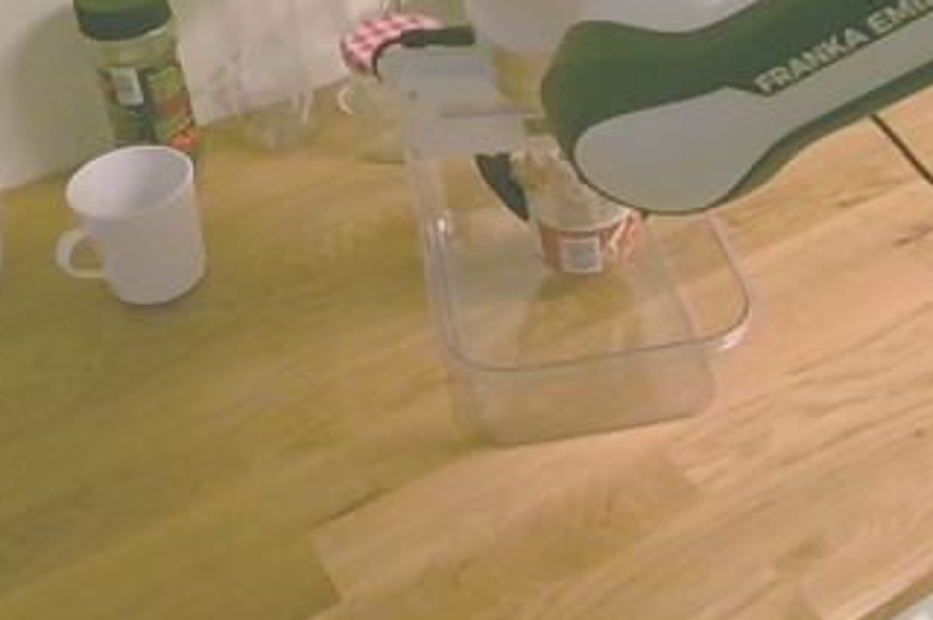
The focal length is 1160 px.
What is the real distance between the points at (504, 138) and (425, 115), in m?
0.05
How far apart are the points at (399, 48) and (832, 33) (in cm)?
29.6
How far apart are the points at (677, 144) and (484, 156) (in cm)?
27.6
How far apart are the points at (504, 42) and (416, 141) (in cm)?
13.2
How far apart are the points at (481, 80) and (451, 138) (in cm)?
6.0
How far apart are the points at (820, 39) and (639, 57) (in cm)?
7.0
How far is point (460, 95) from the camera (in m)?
0.64
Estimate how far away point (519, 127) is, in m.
0.66
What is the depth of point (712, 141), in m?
0.44
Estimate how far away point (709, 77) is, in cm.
41.6
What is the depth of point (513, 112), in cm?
65.3
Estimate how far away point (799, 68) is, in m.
0.40
